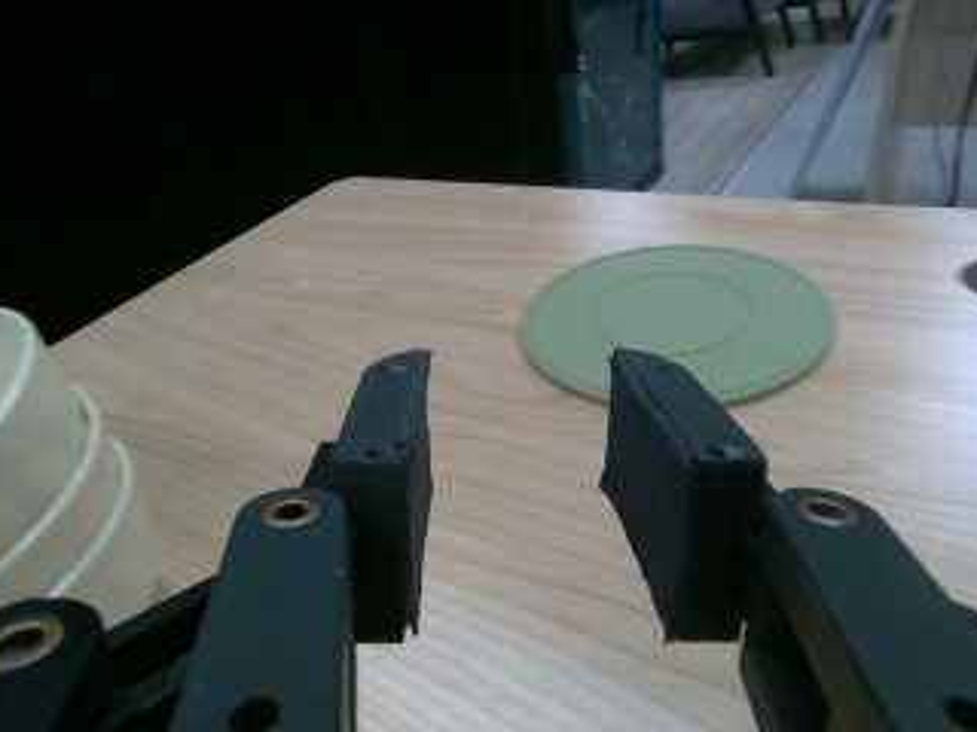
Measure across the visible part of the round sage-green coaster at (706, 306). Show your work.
Actual size ≈ 15.5 cm
Opposite edges: (523, 323), (831, 323)
Apparent size = 831 - 523 = 308 px
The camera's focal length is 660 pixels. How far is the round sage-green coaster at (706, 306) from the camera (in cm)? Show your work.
Depth = focal length × actual size / apparent size = 660 × 15.5 / 308 = 33.2 cm
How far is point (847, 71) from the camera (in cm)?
140.8
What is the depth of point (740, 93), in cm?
272.3
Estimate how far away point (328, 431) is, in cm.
33.3
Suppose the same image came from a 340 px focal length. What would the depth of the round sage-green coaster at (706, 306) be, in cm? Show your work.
Depth = focal length × actual size / apparent size = 340 × 15.5 / 308 = 17.1 cm
